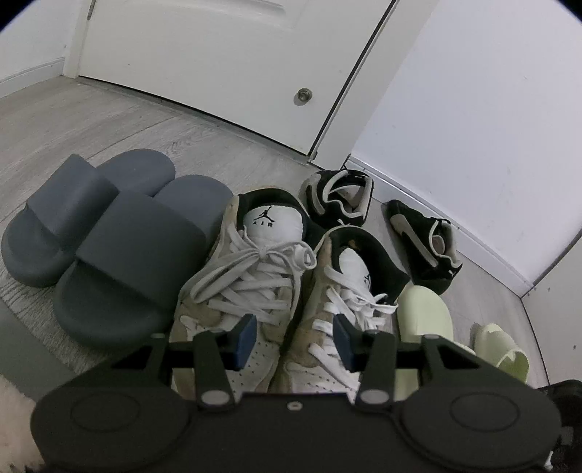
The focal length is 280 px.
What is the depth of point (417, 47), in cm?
39.8
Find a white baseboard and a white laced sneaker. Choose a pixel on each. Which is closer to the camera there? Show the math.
White baseboard: at (386, 189), depth ≈ 59.8 cm
White laced sneaker: at (259, 260), depth ≈ 22.4 cm
Comparison: 22.4 < 59.8
Closer: white laced sneaker
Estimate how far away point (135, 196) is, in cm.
22.0
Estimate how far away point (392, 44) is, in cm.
40.1
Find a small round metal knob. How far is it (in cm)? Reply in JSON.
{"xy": [304, 96], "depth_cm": 51.3}
